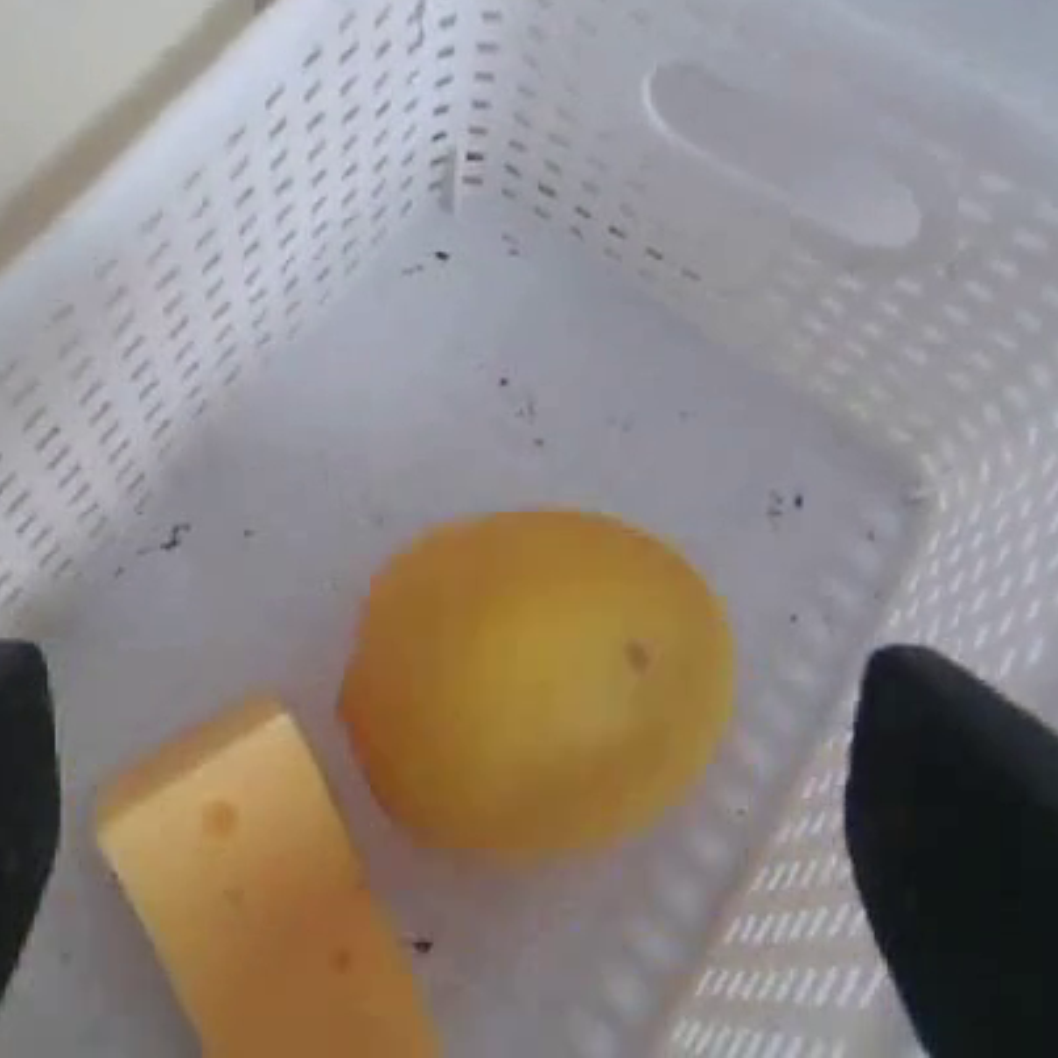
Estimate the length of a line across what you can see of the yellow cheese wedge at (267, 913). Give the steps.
Actual size ≈ 3.2 cm
Edges: (163, 964), (362, 868)
Size in the image = √((362 − 163)² + (964 − 868)²) = 221 px
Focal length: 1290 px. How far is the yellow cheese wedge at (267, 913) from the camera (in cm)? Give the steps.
Distance = focal length × actual size ÷ size in the image = 1290 × 3.2 ÷ 221 = 18.7 cm
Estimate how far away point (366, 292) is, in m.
0.273
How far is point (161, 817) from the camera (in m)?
0.192
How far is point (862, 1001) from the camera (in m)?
0.156
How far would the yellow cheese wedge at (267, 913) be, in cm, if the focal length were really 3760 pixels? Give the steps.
Distance = focal length × actual size ÷ size in the image = 3760 × 3.2 ÷ 221 = 54.4 cm
